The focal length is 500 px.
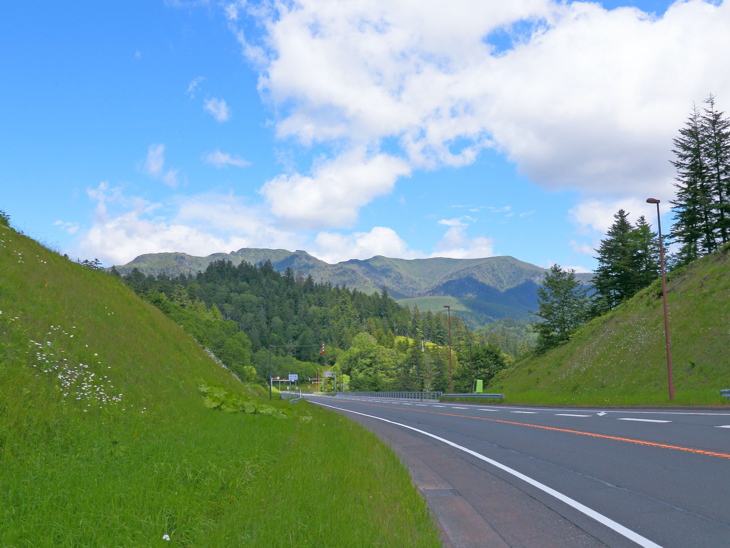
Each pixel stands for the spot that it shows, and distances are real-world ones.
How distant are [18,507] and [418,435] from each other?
13297mm

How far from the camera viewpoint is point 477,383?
4668cm

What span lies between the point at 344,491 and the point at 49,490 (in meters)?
3.32

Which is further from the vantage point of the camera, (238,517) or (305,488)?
(305,488)

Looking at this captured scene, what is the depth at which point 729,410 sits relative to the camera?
16865 mm

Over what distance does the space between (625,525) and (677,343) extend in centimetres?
3106

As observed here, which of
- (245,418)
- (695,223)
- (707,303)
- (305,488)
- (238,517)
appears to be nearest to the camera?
(238,517)

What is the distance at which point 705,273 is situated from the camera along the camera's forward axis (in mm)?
36693

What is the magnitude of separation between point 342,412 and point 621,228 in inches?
1547

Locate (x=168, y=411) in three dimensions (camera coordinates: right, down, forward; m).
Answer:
(-4.72, 3.31, 12.16)

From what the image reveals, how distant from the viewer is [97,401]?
9789 mm

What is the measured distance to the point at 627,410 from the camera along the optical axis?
70.6ft

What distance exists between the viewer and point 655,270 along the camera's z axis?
5182cm

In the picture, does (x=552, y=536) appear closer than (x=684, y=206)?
Yes

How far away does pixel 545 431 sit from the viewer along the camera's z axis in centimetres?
1412

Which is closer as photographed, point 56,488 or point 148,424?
point 56,488

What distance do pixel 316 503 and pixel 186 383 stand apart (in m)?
12.1

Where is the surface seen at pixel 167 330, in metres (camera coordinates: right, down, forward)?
(-8.74, 2.51, 22.41)

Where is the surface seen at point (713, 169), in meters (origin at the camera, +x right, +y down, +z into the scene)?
(33.72, -10.10, 46.84)

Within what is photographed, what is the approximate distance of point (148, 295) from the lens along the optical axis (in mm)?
52243

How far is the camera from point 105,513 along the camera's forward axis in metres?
4.80

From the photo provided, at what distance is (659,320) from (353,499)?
36.3 metres

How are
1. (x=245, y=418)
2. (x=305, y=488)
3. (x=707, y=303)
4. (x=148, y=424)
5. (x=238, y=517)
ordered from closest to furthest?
(x=238, y=517) → (x=305, y=488) → (x=148, y=424) → (x=245, y=418) → (x=707, y=303)
